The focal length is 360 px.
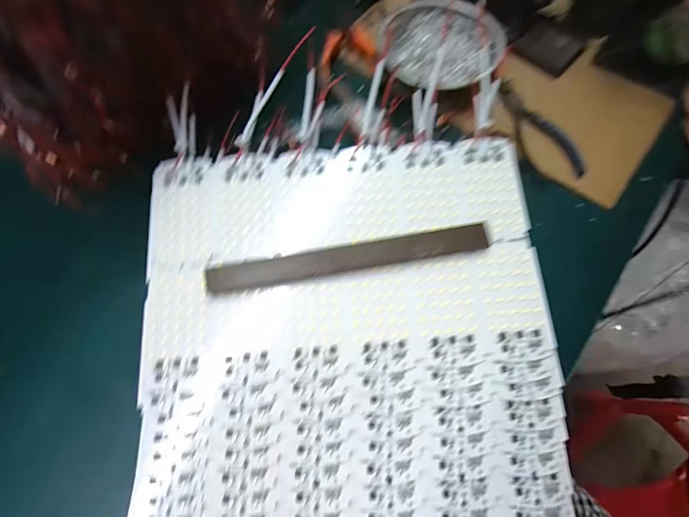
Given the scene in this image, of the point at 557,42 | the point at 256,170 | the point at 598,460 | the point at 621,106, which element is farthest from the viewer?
the point at 598,460

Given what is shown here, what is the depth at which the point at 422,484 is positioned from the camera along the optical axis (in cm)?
25.0

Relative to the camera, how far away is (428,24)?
1.314ft

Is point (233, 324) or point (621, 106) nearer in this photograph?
point (233, 324)

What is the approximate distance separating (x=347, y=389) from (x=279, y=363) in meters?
0.053

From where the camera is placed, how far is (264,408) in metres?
0.256

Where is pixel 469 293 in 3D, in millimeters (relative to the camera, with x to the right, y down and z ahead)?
(95, 26, 275)

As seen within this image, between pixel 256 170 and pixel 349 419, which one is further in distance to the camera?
pixel 256 170

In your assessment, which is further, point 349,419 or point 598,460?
point 598,460

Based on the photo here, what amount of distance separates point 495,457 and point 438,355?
7.9cm

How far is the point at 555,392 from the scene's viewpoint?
0.856ft

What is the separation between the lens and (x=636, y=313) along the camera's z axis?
20.54 inches

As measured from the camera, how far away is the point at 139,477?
9.91 inches

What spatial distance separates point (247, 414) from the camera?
25.6cm

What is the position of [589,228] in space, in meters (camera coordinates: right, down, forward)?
(0.230, -0.029, 0.338)

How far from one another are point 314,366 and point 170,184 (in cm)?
19.0

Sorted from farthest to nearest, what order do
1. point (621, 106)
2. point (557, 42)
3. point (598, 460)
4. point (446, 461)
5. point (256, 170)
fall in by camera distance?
1. point (598, 460)
2. point (557, 42)
3. point (621, 106)
4. point (256, 170)
5. point (446, 461)

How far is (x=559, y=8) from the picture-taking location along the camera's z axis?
0.430 meters

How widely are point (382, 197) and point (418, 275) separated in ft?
0.232

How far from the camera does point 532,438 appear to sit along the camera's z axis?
0.838 ft

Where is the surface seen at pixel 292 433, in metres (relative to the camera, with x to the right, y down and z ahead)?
(-0.037, 0.124, 0.255)

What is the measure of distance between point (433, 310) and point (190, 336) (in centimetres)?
18.3

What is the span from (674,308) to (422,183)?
42.9 centimetres
